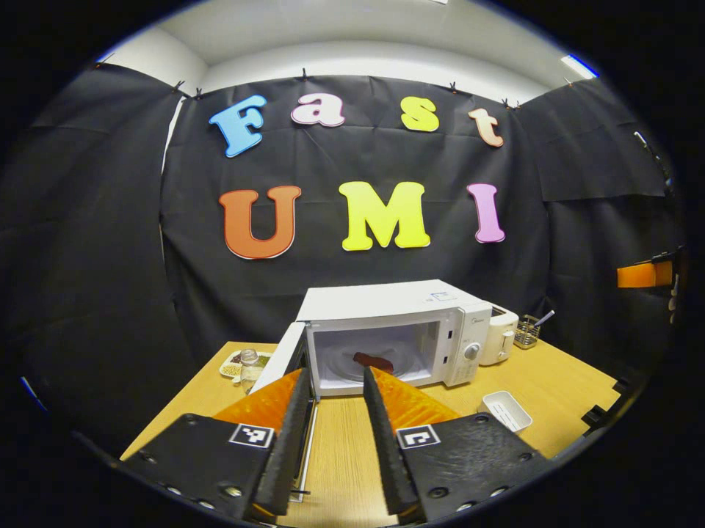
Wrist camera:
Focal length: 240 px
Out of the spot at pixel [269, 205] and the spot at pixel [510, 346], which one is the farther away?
spot at pixel [269, 205]
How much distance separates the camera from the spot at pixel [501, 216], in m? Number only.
0.86
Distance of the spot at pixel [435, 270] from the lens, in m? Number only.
0.86
